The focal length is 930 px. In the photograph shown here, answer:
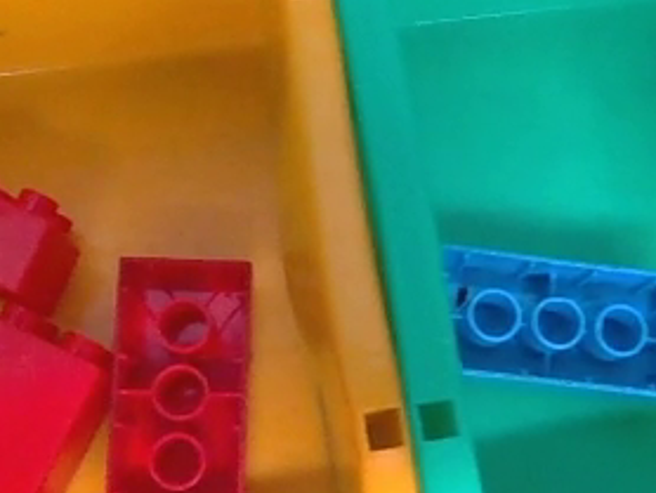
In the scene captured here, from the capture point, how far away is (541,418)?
242 mm

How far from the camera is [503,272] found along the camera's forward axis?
23.3 centimetres

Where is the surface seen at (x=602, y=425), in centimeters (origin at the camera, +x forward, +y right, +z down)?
(24.3, 7.4, 4.8)

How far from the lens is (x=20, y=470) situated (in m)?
0.20

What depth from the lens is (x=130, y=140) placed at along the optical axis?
0.838 ft

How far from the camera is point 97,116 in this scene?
0.841 ft

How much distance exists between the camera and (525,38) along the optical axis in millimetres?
268

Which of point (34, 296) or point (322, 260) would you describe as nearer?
point (322, 260)

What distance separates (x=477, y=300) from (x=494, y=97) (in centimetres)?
6.7

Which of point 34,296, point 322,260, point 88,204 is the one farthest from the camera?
point 88,204

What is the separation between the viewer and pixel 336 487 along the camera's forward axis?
0.771ft

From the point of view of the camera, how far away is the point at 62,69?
25.8 centimetres

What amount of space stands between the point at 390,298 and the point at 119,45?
12.1cm

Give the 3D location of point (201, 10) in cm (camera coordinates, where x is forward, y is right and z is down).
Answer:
(23.9, -3.1, -5.8)

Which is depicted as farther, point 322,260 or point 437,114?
point 437,114

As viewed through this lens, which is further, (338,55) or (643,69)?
(643,69)

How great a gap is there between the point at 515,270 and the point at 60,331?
11.2 centimetres

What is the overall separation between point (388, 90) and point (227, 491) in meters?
0.10

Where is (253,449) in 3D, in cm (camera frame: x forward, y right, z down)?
(23.8, -1.9, 5.3)

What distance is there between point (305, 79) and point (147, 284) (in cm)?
7.2

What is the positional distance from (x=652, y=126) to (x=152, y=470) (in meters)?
0.17

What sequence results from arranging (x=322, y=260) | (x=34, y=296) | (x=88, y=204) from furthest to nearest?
(x=88, y=204) → (x=34, y=296) → (x=322, y=260)

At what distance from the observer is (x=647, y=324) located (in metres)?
0.23
